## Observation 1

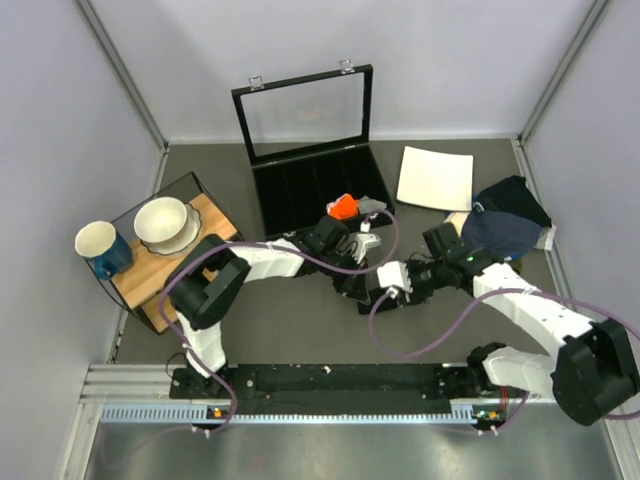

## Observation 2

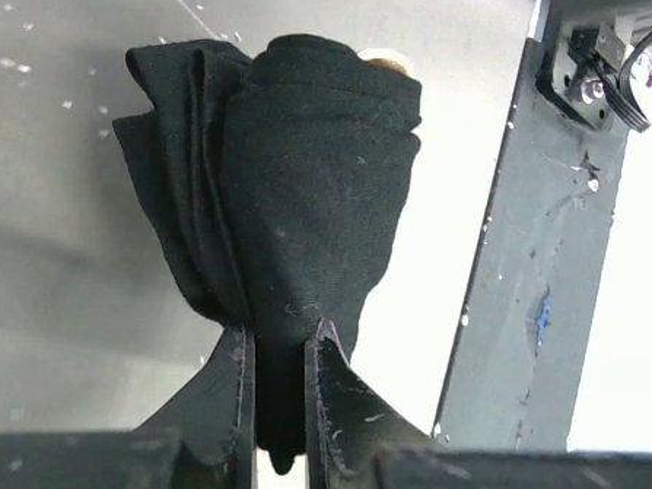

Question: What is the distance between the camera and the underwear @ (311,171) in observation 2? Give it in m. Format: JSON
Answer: {"result_m": 0.123}

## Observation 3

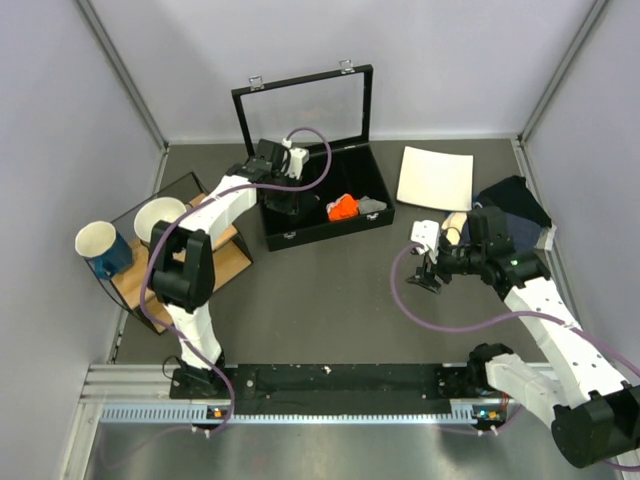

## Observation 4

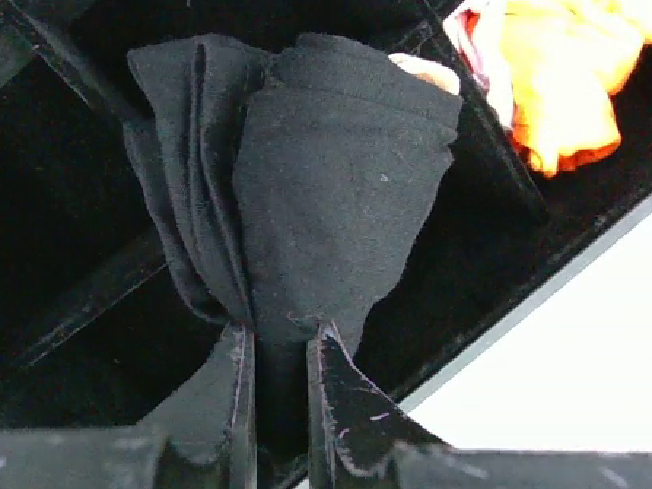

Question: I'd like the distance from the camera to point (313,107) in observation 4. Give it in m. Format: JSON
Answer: {"result_m": 0.121}

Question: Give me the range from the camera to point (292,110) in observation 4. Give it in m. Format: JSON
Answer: {"result_m": 0.121}

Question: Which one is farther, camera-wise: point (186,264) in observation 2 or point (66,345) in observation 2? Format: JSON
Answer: {"result": "point (66,345) in observation 2"}

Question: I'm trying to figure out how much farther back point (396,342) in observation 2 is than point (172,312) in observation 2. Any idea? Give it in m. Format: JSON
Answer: {"result_m": 0.069}

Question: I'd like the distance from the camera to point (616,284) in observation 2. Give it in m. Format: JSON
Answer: {"result_m": 0.369}

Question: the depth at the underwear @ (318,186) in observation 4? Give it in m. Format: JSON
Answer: {"result_m": 0.123}

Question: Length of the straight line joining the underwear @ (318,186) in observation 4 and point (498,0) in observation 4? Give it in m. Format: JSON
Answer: {"result_m": 0.094}

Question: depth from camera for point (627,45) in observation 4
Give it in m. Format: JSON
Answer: {"result_m": 0.184}

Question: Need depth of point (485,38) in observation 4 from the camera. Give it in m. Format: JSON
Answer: {"result_m": 0.175}

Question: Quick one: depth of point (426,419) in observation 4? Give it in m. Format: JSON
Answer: {"result_m": 0.270}

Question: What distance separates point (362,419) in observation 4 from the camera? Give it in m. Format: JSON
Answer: {"result_m": 0.082}

